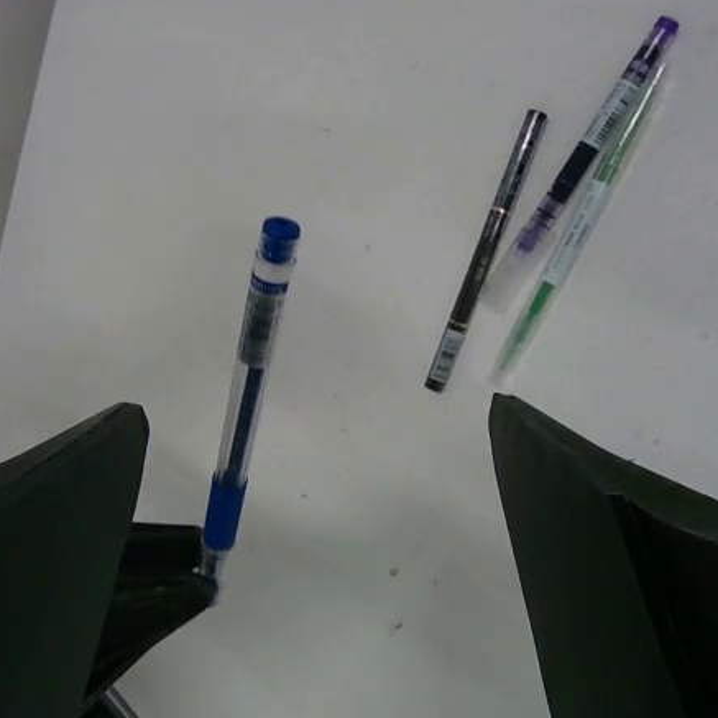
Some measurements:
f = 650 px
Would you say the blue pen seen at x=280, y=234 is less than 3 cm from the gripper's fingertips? no
